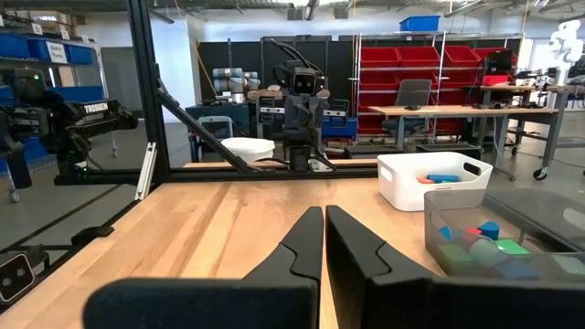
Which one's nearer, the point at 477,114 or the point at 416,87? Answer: the point at 477,114
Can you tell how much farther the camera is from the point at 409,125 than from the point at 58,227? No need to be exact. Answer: roughly 1.1m
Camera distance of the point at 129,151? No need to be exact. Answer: roughly 3.8m
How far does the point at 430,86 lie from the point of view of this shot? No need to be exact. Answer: roughly 3.5m
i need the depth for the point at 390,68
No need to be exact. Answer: roughly 3.8m
